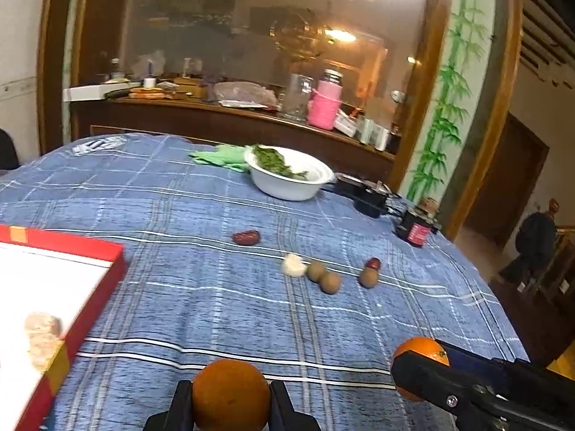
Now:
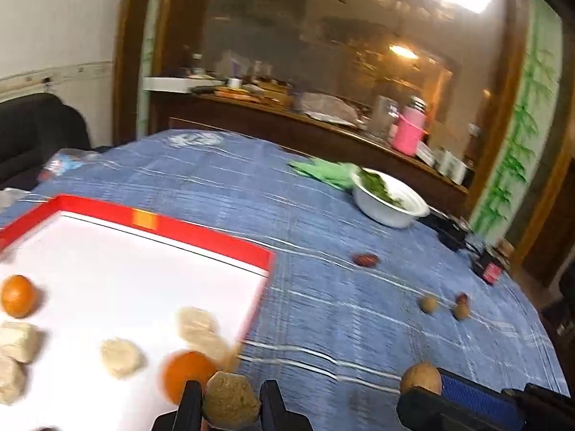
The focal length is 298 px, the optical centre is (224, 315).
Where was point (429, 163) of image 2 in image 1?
[349, 134]
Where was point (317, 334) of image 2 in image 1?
[165, 323]
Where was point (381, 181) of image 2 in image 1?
[278, 155]
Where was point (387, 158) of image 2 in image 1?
[304, 136]
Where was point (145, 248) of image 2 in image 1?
[18, 261]
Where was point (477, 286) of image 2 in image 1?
[396, 249]
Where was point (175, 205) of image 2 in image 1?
[57, 215]
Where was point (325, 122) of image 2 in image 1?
[237, 108]
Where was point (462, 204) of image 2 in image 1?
[390, 171]
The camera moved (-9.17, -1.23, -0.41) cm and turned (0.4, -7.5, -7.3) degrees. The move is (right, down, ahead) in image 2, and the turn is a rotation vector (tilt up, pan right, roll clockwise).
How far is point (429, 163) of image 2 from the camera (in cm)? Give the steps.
Match in image 1: (349, 134)
Lens distortion: too large to triangulate
Depth by eye ≈ 63.9 cm
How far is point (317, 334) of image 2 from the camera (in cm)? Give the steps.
Match in image 1: (165, 323)
Lens distortion: small
With the camera's turn undone = (165, 323) rotated by (-0.4, 7.5, 7.3) degrees = (204, 320)
Shift in x = 204 - 317 = -113 px
Pixels from centre = 204 - 224 = -20 px
Depth = (focal length × move right - pixels from centre × move ahead) / shift = (298 × (-9.17) - (-20) × (-0.41)) / (-113) = (-2732.66 - 8.2) / (-113) = -2740.86 / (-113) = 24.3 cm
